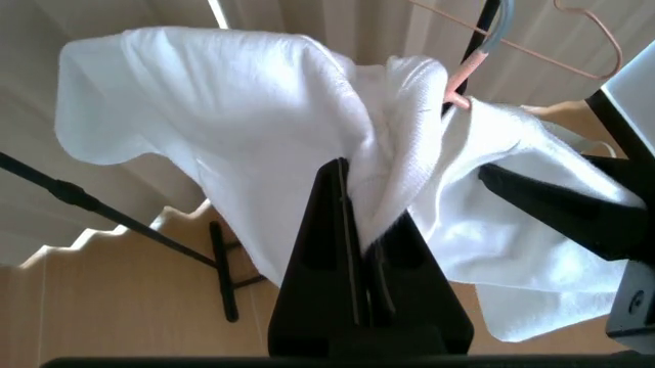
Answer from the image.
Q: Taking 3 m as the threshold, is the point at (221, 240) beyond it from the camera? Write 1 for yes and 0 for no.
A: 0
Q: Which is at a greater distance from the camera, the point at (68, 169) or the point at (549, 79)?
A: Comparing the point at (549, 79) and the point at (68, 169), the more distant object is the point at (549, 79).
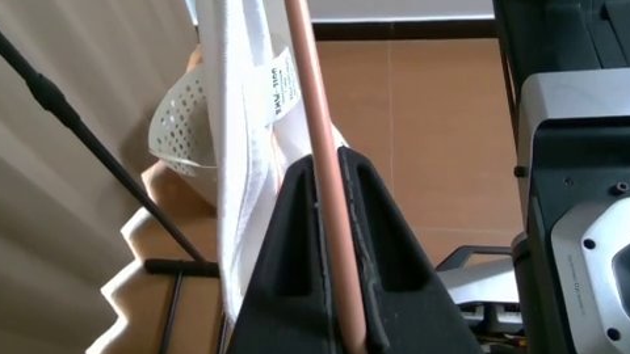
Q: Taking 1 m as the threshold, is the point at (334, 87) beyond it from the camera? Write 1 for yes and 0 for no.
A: 1
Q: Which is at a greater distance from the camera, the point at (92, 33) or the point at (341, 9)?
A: Comparing the point at (341, 9) and the point at (92, 33), the more distant object is the point at (341, 9).
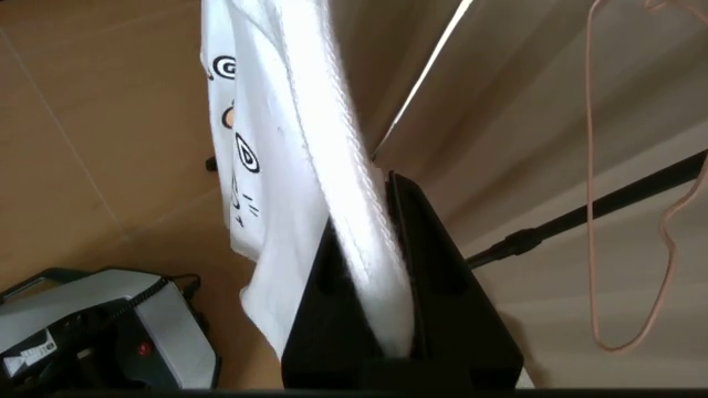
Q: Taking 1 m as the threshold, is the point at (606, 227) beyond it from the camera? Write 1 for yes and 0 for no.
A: 0
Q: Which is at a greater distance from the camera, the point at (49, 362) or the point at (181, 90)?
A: Comparing the point at (181, 90) and the point at (49, 362), the more distant object is the point at (181, 90).
